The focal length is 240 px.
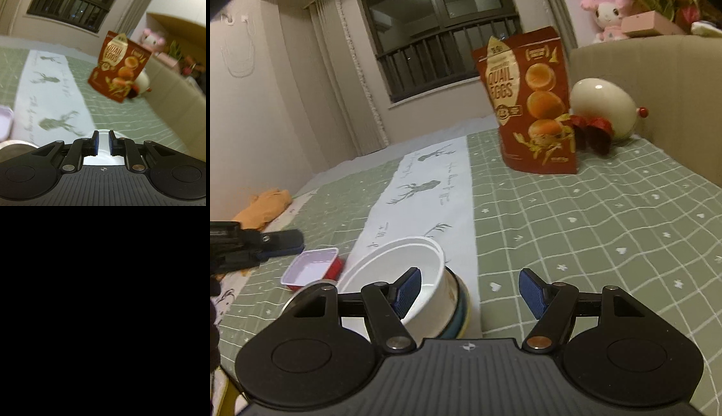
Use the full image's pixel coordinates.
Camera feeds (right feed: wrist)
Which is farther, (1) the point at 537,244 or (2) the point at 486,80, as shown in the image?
(2) the point at 486,80

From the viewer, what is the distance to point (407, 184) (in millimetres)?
742

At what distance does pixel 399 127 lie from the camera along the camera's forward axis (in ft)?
7.155

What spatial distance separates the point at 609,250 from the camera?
0.304 m

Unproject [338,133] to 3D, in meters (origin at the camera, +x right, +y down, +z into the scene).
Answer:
(-1.297, -0.826, 2.017)

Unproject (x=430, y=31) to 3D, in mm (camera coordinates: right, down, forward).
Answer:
(-366, -1757, 1737)

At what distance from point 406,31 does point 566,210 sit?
7.726 feet

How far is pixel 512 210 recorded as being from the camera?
1.519 ft

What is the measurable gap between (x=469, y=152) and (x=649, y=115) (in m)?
0.619

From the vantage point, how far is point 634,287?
240 millimetres

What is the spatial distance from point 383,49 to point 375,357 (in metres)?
2.593

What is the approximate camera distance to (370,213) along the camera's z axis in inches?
25.43

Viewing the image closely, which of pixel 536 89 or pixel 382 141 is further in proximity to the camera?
pixel 382 141

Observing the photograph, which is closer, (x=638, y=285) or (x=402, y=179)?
(x=638, y=285)

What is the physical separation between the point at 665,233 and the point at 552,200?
232 millimetres

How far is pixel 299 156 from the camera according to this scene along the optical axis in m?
1.519

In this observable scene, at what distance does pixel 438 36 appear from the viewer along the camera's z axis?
5.787 feet
